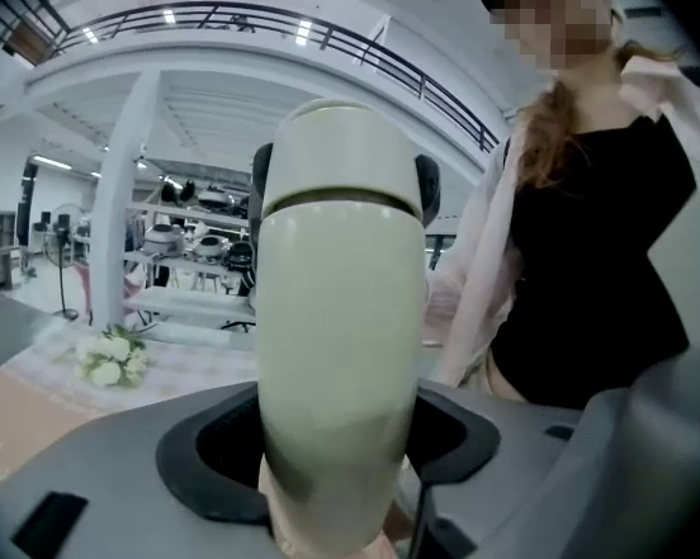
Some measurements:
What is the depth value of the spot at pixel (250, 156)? 2.972 metres.
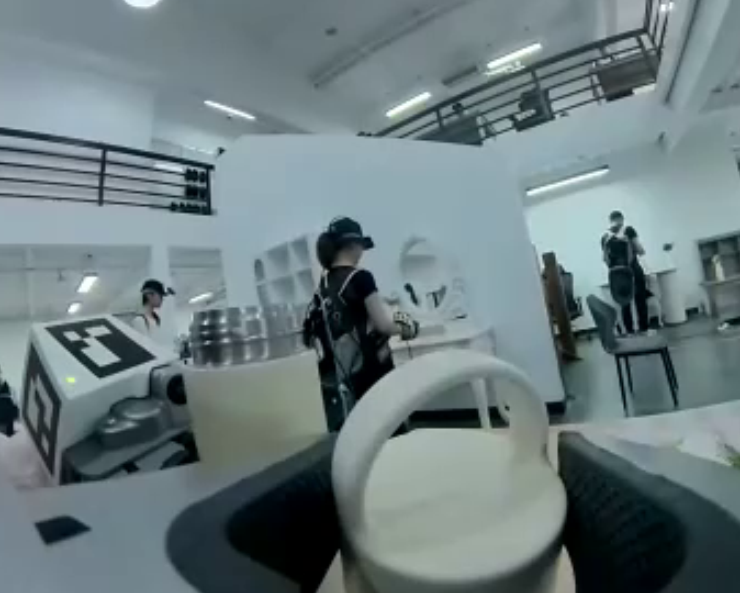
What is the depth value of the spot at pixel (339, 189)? 3.222 metres.
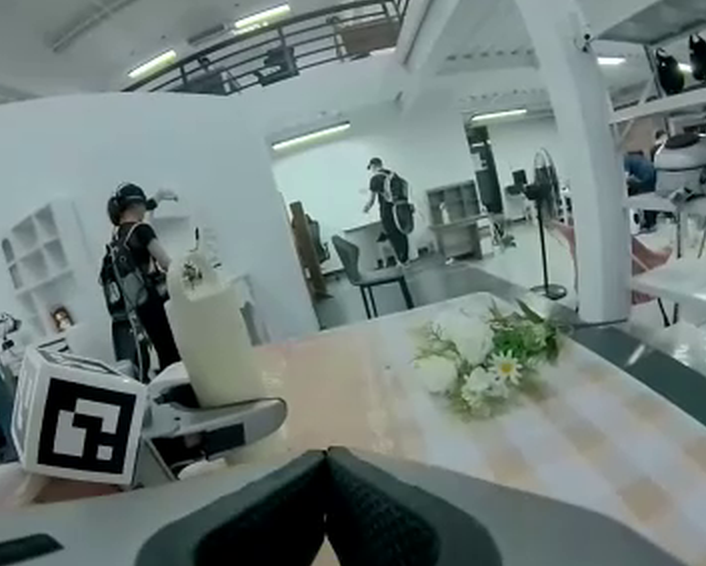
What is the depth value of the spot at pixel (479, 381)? 0.264 metres.
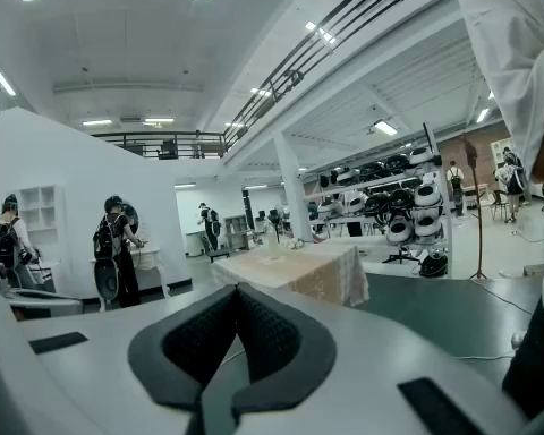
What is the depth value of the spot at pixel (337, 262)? 0.948 metres.
